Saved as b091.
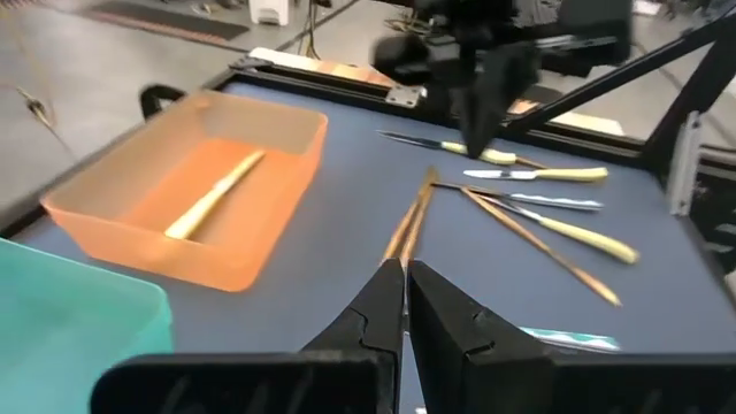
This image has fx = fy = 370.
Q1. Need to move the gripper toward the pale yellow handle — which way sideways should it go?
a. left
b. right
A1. b

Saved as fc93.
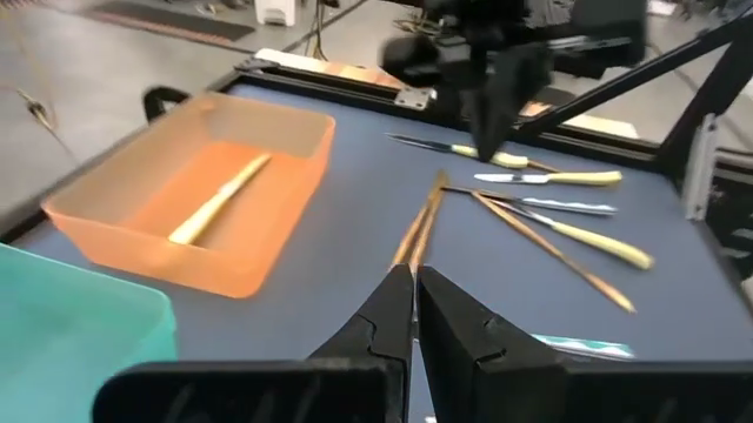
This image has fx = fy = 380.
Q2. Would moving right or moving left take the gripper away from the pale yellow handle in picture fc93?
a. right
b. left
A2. b

